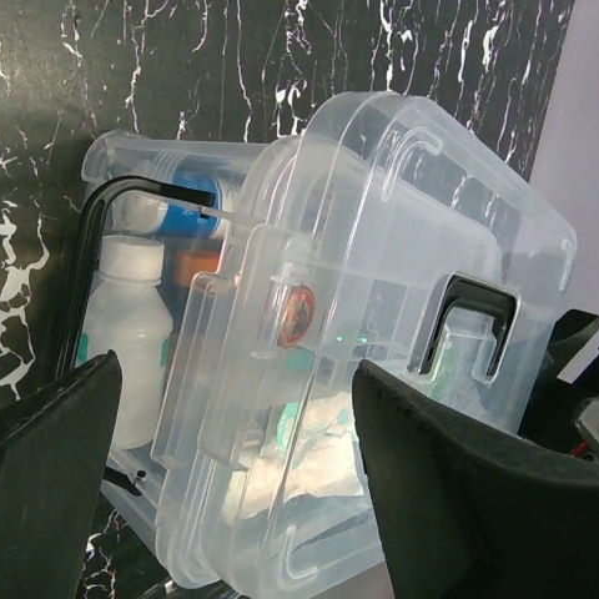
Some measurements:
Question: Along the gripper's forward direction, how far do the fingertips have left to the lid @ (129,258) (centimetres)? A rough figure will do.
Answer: 7

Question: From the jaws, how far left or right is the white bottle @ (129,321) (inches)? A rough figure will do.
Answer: 2 to the left

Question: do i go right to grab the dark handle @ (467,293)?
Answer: Yes

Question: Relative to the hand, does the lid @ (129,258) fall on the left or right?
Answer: left

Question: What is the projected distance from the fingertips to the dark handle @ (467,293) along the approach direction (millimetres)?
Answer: 88

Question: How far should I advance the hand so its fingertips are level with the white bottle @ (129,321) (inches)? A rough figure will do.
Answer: 2

